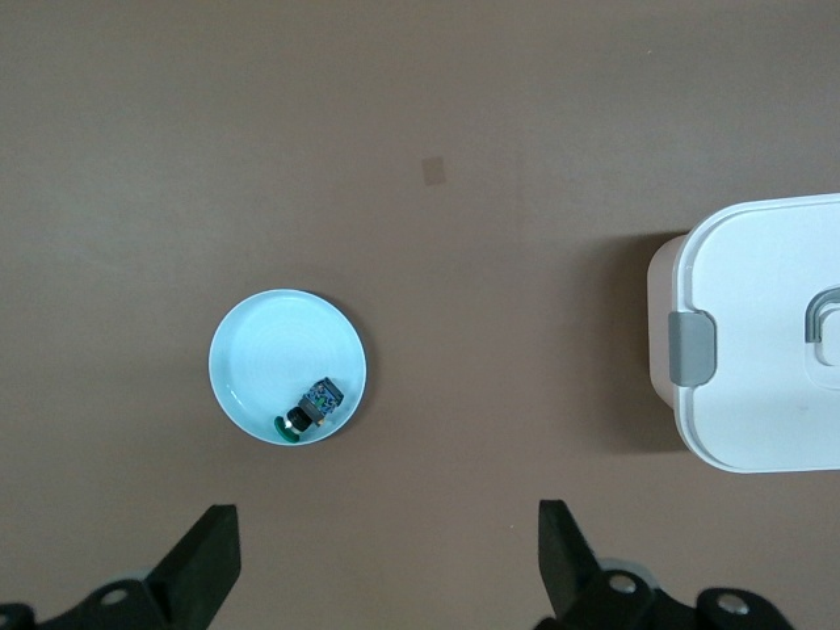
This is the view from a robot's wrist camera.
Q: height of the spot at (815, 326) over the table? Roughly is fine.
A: 15 centimetres
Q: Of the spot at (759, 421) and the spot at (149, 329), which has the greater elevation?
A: the spot at (759, 421)
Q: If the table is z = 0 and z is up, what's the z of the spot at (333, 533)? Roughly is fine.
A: 0 centimetres
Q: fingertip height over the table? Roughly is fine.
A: 43 centimetres
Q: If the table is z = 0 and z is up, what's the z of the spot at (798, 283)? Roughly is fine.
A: 15 centimetres
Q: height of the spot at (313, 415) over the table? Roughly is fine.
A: 3 centimetres
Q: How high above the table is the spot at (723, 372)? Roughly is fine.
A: 15 centimetres
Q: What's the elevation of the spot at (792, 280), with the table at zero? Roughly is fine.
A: 15 centimetres
